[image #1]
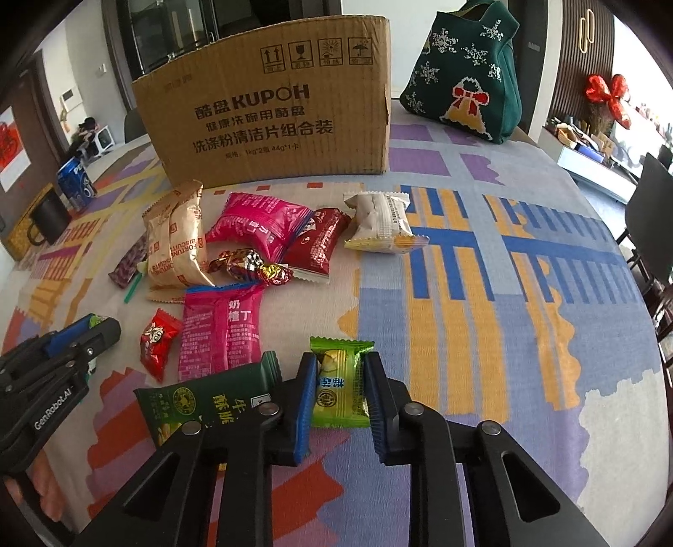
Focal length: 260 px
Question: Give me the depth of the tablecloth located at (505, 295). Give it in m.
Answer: 0.145

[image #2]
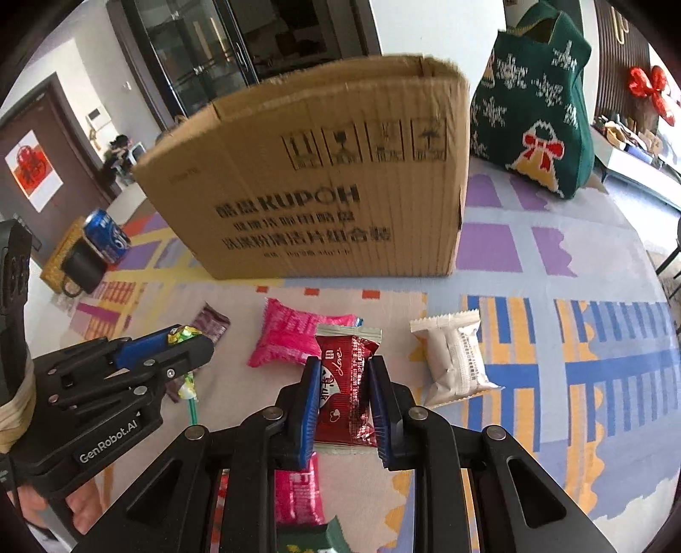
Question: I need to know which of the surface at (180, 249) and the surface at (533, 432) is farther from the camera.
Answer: surface at (180, 249)

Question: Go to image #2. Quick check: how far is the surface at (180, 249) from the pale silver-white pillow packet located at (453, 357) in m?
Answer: 0.356

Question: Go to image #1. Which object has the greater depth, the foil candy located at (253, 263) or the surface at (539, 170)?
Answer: surface at (539, 170)

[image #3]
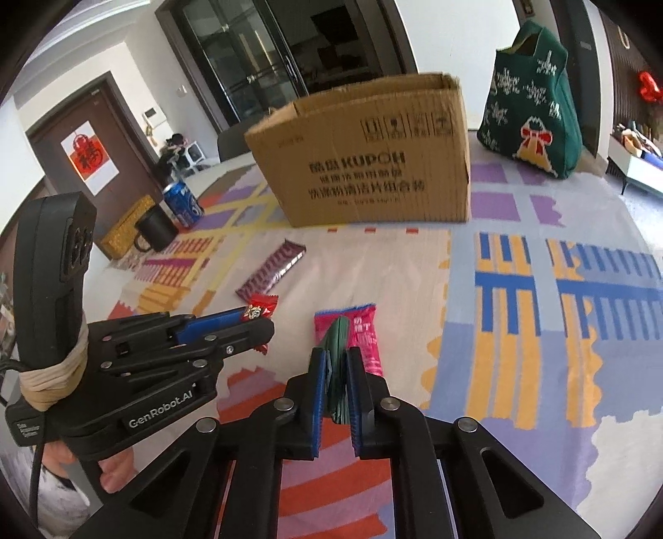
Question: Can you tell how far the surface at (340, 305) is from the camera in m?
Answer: 0.240

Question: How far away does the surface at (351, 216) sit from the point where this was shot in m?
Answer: 0.299

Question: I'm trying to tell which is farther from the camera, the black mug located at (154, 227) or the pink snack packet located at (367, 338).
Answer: black mug

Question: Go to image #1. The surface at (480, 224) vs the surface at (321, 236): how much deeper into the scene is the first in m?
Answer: 0.025

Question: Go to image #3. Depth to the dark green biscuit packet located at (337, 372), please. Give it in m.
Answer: 0.110

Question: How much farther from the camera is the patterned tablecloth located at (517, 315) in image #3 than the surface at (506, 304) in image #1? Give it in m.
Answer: 0.031

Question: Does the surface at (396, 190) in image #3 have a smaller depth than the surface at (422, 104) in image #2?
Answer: no

